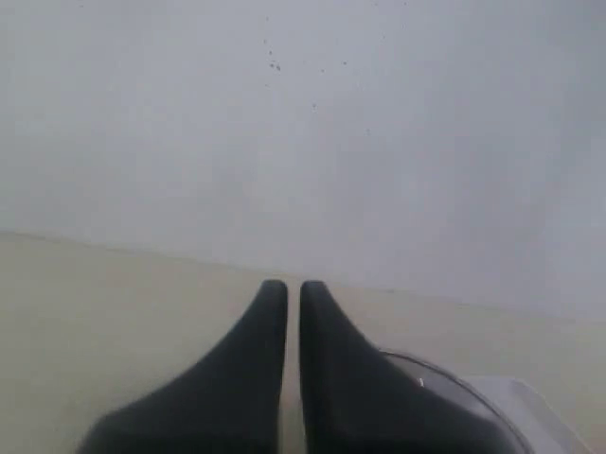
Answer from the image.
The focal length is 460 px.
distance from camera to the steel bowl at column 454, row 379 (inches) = 20.1
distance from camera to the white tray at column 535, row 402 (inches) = 24.1
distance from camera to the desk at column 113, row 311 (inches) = 23.0
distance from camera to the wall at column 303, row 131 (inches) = 26.5
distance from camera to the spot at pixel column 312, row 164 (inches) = 27.4
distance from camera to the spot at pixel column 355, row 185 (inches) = 28.2
